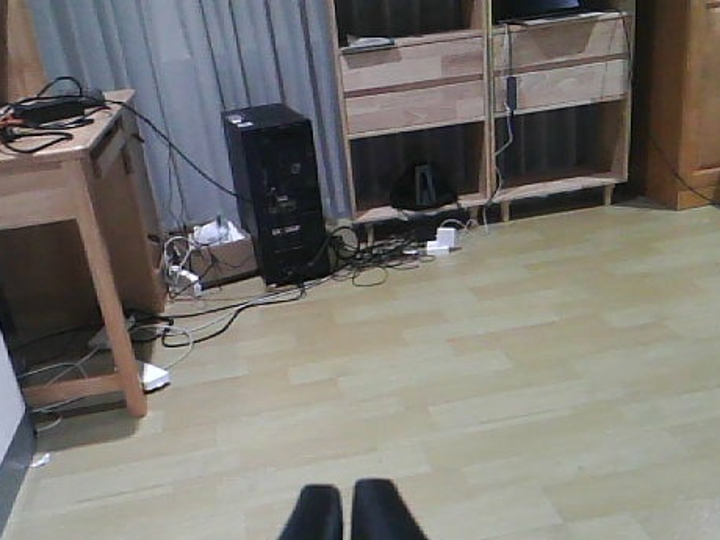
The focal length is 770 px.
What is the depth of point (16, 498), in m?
1.673
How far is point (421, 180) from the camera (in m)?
3.200
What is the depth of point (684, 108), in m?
3.035
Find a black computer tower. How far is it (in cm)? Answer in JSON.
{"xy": [268, 140], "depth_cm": 241.1}
